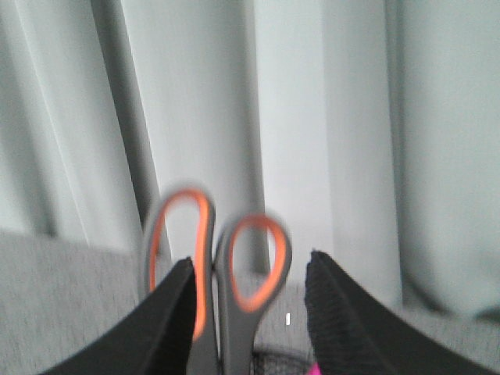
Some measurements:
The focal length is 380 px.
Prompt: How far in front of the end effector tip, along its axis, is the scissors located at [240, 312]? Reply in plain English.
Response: The forward distance from the fingertips along the gripper's pointing direction to the scissors located at [240, 312] is 5.3 cm.

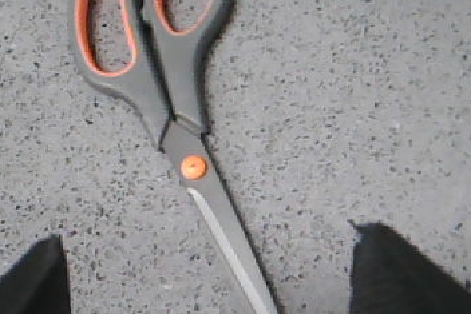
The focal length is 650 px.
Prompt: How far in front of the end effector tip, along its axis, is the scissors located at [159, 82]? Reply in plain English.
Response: The forward distance from the fingertips along the gripper's pointing direction to the scissors located at [159, 82] is 16.9 cm.

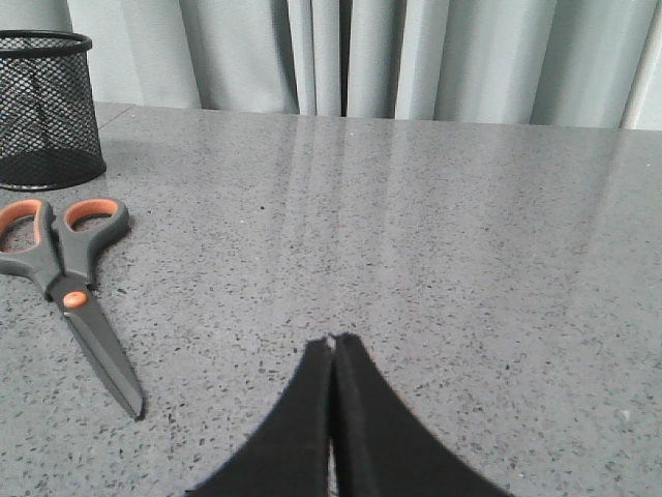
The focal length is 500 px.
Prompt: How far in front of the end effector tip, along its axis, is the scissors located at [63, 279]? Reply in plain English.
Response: The forward distance from the fingertips along the gripper's pointing direction to the scissors located at [63, 279] is 13.6 cm.

